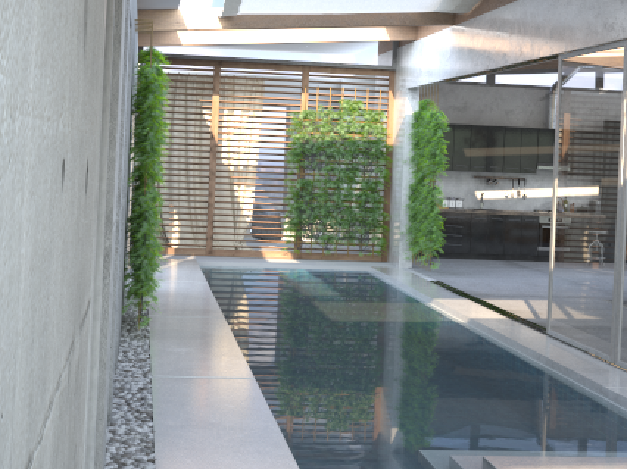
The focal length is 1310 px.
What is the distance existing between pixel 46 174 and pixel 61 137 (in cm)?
25

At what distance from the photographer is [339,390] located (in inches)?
377

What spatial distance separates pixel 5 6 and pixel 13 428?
0.44m

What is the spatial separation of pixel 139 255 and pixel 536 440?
4.31m

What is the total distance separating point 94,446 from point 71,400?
324 cm

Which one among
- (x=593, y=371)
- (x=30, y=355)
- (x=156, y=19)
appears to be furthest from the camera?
(x=156, y=19)

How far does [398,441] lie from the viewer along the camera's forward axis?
7.92 m

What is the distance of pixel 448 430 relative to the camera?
833cm

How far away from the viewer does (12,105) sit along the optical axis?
1.07 m

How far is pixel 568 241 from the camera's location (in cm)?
1220

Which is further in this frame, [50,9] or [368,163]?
[368,163]

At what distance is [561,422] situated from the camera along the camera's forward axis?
8.72 meters

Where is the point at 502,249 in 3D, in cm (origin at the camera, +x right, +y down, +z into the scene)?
(323, 25, 2230)

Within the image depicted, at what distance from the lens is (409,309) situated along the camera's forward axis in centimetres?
1493

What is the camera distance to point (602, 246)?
11.3m

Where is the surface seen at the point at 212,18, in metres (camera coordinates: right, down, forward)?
(-1.29, -2.77, 16.57)

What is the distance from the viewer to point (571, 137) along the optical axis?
1219 centimetres

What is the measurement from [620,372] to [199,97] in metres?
11.7

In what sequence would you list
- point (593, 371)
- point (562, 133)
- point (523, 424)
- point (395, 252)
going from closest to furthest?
point (523, 424) → point (593, 371) → point (562, 133) → point (395, 252)

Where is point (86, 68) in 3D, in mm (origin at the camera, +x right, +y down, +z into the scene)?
(-416, -305, 2381)

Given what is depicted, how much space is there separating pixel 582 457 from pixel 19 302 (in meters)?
6.44

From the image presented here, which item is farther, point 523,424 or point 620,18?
point 620,18

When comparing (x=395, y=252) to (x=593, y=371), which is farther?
(x=395, y=252)
